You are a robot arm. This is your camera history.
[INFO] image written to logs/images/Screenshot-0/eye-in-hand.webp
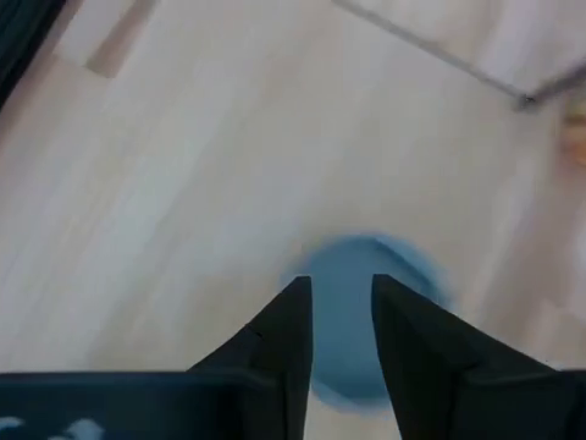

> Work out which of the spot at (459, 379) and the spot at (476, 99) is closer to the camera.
spot at (459, 379)
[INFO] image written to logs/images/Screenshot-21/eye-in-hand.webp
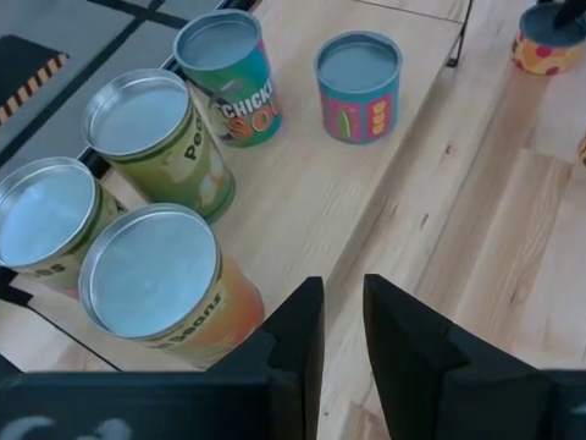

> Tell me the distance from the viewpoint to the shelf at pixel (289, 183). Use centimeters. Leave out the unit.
31.7
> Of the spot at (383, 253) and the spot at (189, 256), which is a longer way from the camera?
spot at (383, 253)
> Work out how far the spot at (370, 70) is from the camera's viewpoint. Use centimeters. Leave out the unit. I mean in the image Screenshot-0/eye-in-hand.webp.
25.1
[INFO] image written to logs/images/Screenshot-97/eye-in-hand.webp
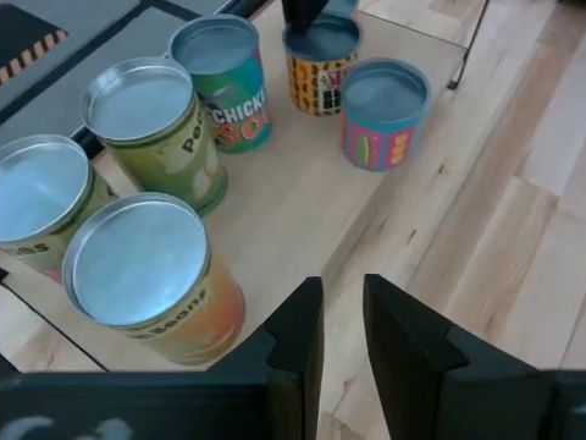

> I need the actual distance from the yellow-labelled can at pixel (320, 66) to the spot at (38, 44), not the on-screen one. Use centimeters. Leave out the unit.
218.7
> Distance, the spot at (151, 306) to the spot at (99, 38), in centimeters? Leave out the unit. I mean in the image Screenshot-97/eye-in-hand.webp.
217.3
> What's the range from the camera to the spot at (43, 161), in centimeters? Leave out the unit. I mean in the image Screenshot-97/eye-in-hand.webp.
22.6
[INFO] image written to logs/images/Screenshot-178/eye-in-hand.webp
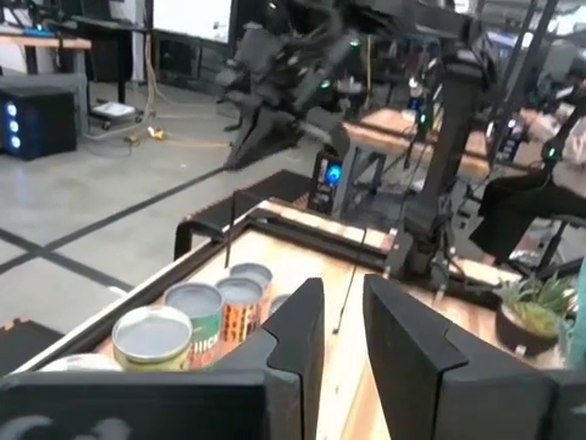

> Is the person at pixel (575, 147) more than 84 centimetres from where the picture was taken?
Yes.
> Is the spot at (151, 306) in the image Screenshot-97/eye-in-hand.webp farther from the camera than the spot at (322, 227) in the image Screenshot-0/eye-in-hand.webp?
No.
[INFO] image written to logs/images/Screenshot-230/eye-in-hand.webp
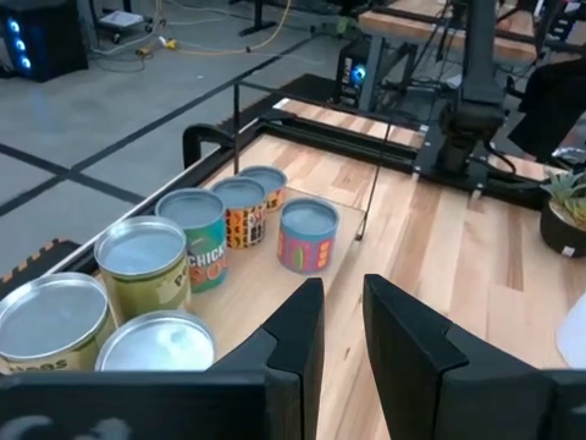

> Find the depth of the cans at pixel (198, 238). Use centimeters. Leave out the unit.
36.4
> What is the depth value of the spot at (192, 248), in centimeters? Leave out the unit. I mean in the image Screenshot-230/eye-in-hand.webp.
36.8
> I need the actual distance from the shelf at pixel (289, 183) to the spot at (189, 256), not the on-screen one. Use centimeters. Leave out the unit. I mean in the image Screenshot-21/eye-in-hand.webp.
14.2
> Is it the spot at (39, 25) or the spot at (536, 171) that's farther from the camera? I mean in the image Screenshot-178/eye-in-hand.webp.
spot at (39, 25)
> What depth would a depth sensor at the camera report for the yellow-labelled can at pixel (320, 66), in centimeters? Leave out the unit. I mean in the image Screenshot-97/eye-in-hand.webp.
30.6
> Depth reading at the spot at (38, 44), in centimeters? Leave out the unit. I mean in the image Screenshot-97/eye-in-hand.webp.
194.3
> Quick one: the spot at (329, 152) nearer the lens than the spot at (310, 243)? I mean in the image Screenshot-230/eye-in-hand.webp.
No.
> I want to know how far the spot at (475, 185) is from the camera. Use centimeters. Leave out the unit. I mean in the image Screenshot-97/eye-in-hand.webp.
35.8
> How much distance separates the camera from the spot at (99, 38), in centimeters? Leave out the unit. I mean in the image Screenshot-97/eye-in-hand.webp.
194.0
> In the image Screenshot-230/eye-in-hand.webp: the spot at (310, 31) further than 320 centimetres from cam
Yes.
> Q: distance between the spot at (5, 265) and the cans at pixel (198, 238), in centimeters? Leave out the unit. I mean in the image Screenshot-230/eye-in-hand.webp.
168.6
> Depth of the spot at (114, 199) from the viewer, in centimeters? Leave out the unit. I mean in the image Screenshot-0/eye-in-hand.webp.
23.7
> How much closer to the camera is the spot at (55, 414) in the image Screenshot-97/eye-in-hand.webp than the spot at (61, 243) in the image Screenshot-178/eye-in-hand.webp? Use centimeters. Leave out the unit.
223.6
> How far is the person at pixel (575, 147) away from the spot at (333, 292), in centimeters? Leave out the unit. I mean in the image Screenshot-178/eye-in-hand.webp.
187.8
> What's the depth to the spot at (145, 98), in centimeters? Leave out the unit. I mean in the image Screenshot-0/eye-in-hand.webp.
24.2
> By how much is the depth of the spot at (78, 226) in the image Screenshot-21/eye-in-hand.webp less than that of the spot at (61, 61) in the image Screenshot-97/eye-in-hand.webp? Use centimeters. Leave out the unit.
166.3
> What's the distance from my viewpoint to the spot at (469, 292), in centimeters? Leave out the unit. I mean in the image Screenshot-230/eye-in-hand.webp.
49.5
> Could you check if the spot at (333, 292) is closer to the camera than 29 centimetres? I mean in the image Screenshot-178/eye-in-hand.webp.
No.
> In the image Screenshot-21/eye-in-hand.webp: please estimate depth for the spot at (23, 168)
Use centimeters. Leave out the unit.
23.3
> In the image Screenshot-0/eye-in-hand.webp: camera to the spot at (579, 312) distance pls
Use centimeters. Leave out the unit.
24.6
